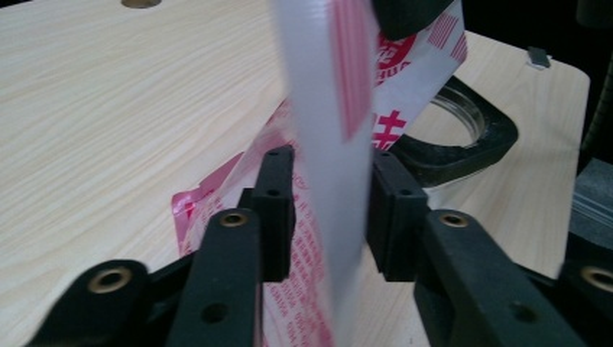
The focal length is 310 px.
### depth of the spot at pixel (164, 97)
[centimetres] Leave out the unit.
27.8

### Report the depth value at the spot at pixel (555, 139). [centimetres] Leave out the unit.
28.8

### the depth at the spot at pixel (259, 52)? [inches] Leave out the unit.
13.6

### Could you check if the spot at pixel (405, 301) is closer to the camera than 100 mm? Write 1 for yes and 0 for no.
0

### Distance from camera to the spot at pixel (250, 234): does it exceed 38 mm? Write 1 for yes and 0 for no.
1

